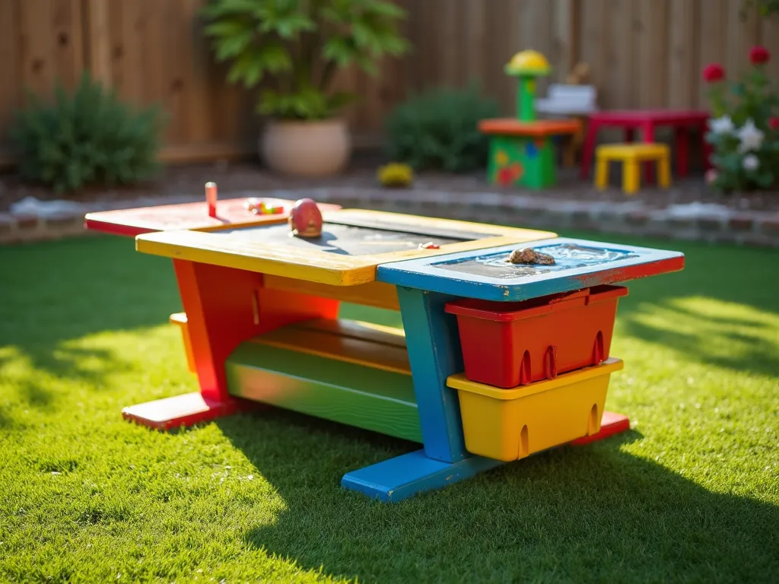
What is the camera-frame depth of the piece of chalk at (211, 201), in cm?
362.9
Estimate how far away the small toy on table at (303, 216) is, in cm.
325.2
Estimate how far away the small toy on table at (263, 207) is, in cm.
373.0
